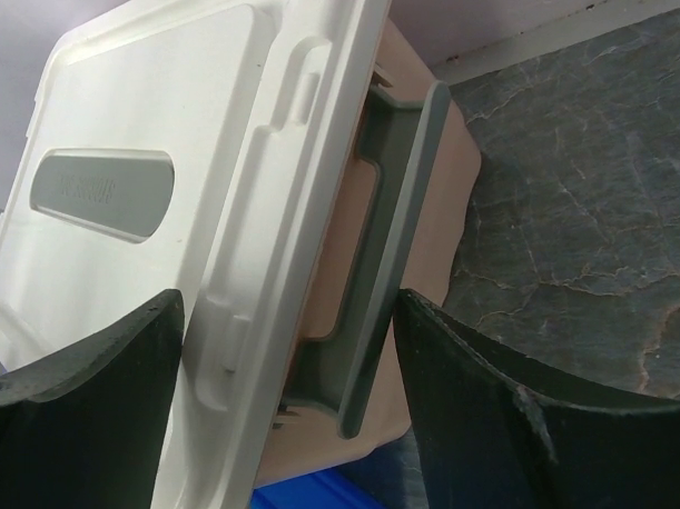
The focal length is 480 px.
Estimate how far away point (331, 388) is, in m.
0.137
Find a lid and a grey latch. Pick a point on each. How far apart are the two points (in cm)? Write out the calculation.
Lid: at (203, 87), depth ≈ 17.6 cm
Grey latch: at (402, 128), depth ≈ 14.6 cm
Difference in the image plane ≈ 7.0 cm
Depth difference = 17.6 - 14.6 = 3.0 cm
Distance = √(difference in the image plane² + depth difference²) = √(7.0² + 3.0²) = 7.6 cm
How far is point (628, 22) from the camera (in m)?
0.232
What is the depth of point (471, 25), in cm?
27.9
